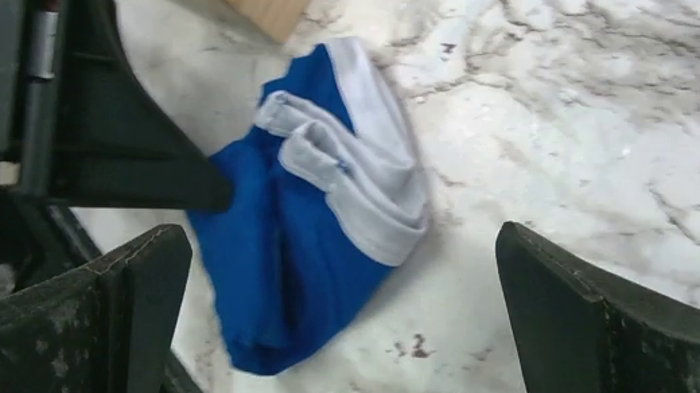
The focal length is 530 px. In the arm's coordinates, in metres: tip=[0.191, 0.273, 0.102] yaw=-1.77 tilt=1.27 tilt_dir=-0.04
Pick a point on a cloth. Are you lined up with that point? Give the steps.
Cloth: pixel (329, 211)
Spot straight below the gripper: (449, 280)
Error right in the picture ≈ -0.044 m
Error up in the picture ≈ 0.030 m
Picture right, in the arm's axes = (cos(yaw), sin(yaw)) = (cos(-1.77), sin(-1.77)) = (-0.198, -0.980)
Picture up, in the arm's axes = (-sin(yaw), cos(yaw)) = (0.980, -0.198)
Move = error right × picture right + error up × picture up = -0.044 × (-0.198, -0.980) + 0.030 × (0.980, -0.198) = (0.038, 0.037) m
Goal = tip + move = (0.191, 0.273) + (0.038, 0.037) = (0.229, 0.310) m
Distance to move = √(0.038² + 0.037²) = 0.053 m
Lined up (within 0.02 m)? 0.053 ≥ 0.02, so no
